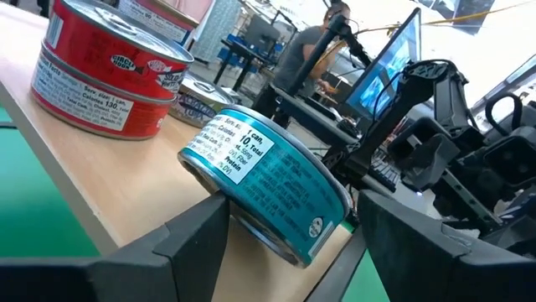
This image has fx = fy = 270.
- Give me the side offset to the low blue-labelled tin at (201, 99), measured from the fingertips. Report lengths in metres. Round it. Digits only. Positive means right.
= -0.08
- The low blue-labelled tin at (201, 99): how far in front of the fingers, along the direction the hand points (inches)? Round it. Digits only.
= 7
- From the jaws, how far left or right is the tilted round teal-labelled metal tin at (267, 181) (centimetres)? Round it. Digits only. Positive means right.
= -1
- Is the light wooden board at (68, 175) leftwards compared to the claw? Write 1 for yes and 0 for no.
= 1
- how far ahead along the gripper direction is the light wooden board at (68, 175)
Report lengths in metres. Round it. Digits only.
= 0.02
